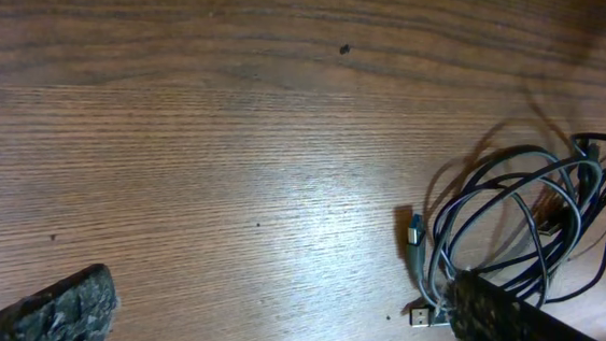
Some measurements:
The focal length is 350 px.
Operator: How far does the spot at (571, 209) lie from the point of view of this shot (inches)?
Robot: Approximately 10.0 inches
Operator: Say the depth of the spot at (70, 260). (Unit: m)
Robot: Approximately 0.138 metres
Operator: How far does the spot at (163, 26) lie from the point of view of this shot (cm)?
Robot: Approximately 11.7 centimetres
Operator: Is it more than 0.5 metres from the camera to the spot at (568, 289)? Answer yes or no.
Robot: No
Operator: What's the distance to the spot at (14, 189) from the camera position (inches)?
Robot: Approximately 4.7 inches
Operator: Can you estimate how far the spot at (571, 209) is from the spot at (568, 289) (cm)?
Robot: Approximately 14.2 centimetres
